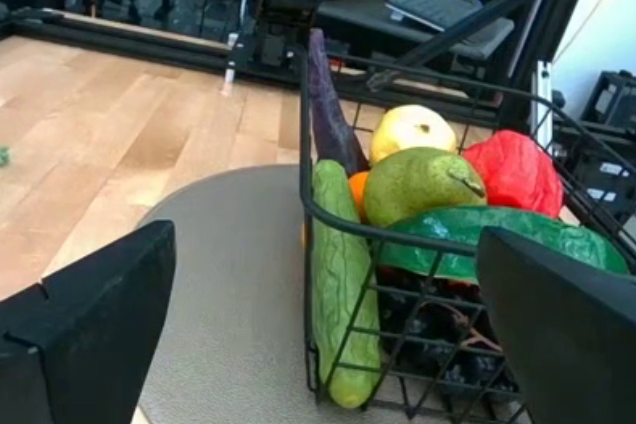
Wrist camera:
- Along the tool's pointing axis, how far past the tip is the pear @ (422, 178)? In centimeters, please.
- The pear @ (422, 178): 20.0 centimeters.
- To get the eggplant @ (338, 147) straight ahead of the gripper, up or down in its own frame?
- In the gripper's own frame, the vertical direction toward the eggplant @ (338, 147) is down.
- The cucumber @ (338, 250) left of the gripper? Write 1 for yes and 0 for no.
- 0
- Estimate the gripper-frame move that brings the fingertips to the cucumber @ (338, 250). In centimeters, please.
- Move the gripper 2.5 centimeters right, 10.8 centimeters down and 18.7 centimeters forward.
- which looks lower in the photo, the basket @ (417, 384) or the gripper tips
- The basket @ (417, 384) is lower in the photo.
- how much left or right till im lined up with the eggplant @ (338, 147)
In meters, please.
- 0.037 meters right, approximately.
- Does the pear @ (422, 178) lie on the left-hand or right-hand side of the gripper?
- I'm going with right.
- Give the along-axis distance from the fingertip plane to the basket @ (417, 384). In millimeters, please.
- About 153 millimeters.
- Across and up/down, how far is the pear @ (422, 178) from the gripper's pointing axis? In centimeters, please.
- Aligning the claw with the pear @ (422, 178) in the gripper's own frame takes 7.6 centimeters right and 6.5 centimeters down.
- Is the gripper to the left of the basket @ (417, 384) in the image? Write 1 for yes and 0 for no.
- 1
